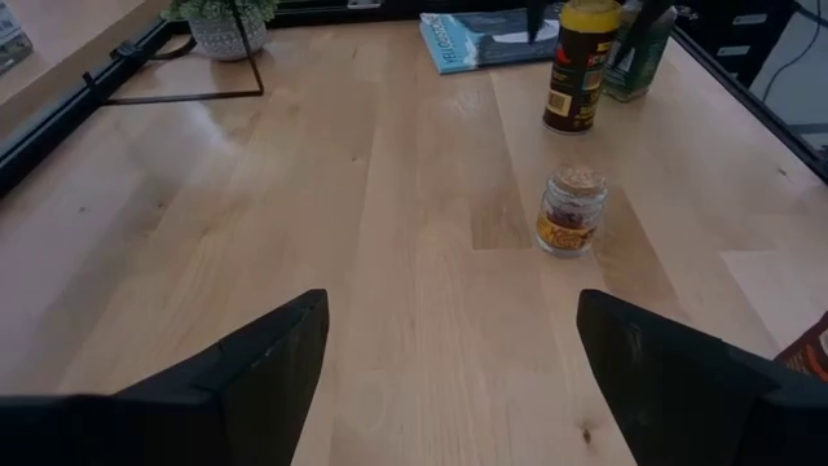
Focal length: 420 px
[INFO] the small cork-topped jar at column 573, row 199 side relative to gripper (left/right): Right
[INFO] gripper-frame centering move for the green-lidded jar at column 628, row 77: Right: 20.1 cm, up: 6.5 cm
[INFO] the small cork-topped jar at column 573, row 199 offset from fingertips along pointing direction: 15.9 cm
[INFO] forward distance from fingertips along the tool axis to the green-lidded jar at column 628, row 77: 35.3 cm
